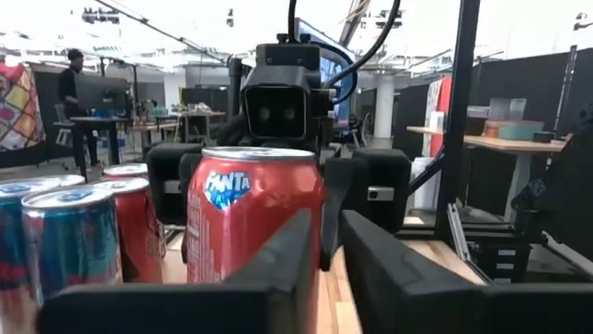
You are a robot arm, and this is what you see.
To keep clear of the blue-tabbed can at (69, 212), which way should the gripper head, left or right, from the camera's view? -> right
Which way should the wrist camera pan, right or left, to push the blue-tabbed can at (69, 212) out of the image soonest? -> right
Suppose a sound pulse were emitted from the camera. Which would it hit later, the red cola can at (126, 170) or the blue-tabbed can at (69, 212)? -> the red cola can
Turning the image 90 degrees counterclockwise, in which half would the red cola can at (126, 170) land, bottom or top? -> bottom
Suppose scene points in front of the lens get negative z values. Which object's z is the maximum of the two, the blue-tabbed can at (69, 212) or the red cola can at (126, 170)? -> the blue-tabbed can
